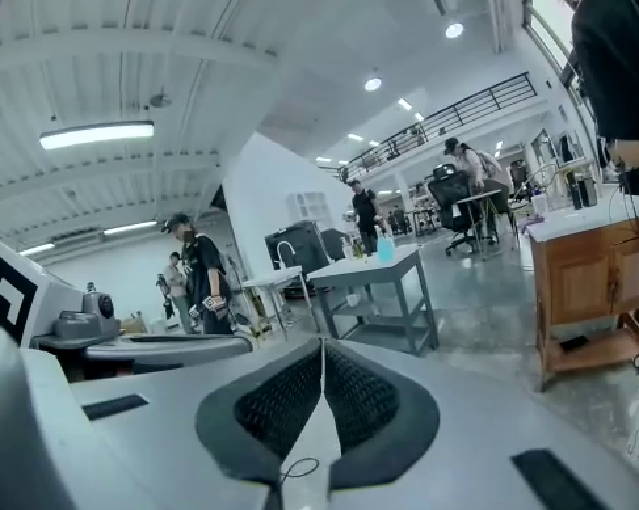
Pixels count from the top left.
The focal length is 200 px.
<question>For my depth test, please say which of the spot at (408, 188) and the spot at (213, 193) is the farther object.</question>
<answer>the spot at (408, 188)</answer>
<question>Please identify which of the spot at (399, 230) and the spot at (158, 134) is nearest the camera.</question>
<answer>the spot at (158, 134)</answer>
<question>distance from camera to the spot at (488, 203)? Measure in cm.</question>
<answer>158 centimeters</answer>
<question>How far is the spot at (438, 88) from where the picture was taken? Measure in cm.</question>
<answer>430 centimeters</answer>
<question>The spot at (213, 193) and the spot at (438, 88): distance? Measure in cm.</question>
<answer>694 centimeters</answer>
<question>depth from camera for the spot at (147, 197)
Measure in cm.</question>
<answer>315 centimeters</answer>
